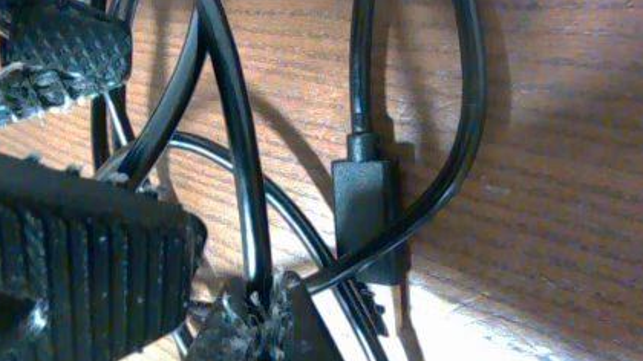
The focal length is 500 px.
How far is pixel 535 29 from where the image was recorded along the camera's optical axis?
3.83 inches

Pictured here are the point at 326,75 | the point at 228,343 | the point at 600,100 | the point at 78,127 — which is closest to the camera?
the point at 228,343

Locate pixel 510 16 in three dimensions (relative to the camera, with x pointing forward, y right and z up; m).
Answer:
(0.099, 0.036, 0.032)

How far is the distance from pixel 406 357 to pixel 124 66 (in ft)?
0.304

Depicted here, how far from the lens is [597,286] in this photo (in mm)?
98

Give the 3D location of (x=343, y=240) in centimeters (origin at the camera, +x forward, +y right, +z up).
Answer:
(11.2, 0.4, -1.3)

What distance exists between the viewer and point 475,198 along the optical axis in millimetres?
106

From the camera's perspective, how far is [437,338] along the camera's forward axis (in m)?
0.113

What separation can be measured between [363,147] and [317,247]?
0.028 metres

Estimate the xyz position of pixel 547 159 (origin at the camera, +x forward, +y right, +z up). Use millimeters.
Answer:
(99, 42, 4)

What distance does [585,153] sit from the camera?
96 mm

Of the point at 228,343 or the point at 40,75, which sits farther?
the point at 40,75

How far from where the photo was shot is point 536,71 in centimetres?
9.8

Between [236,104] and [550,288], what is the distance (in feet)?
0.224

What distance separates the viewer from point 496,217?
104 millimetres

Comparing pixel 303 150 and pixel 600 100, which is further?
pixel 303 150

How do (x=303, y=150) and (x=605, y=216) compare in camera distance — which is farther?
(x=303, y=150)

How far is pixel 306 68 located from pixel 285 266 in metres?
0.051

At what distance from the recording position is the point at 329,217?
0.403 ft

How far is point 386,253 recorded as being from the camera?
107 millimetres

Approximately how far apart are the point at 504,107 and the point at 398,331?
0.176 feet

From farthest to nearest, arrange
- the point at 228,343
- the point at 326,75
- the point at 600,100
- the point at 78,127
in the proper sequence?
the point at 78,127 > the point at 326,75 > the point at 600,100 > the point at 228,343
